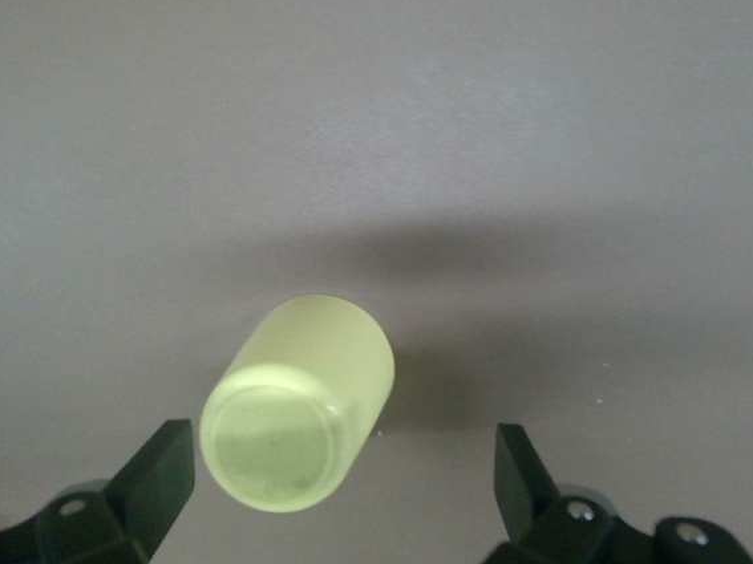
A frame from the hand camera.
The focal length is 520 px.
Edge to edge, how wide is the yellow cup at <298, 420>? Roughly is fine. 6 centimetres
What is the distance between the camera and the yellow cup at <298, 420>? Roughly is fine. 18 centimetres
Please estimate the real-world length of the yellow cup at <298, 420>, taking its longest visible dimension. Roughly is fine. 10 centimetres
